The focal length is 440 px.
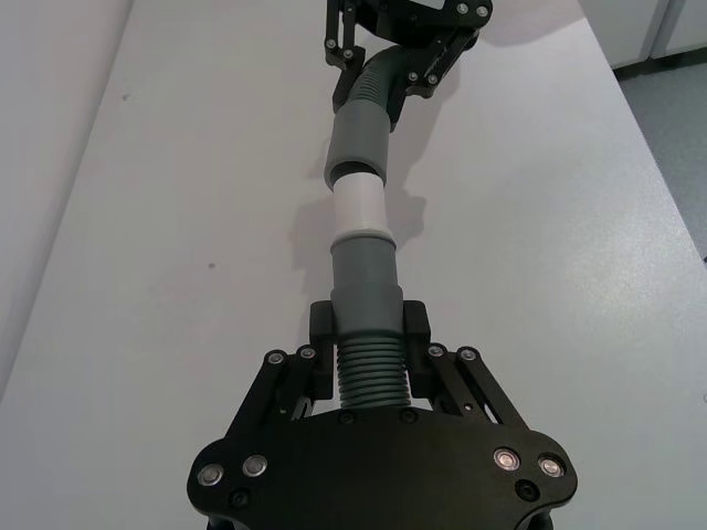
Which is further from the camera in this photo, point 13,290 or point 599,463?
point 13,290

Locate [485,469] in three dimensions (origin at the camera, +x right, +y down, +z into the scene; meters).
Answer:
(0.029, 0.047, 0.096)

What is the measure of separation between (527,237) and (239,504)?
0.27 m

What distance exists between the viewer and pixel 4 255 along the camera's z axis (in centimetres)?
34.4

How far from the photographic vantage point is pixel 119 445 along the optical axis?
0.26 meters

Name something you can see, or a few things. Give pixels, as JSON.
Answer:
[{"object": "smooth grey cuff", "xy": [363, 288]}]

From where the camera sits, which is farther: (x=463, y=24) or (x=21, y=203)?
(x=21, y=203)

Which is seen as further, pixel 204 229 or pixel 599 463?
pixel 204 229

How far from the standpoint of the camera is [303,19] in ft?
1.83

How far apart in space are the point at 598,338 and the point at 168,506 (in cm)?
26.3

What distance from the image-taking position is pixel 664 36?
120.9 cm

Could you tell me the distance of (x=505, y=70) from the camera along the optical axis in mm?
433

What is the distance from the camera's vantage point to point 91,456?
26.0 cm

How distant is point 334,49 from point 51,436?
0.29 metres

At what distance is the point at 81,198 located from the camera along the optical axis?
407mm

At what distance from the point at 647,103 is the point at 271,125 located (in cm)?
135.8

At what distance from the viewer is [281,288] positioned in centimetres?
31.3

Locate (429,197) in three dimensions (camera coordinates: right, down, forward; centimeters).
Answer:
(5.9, -4.9, 34.6)
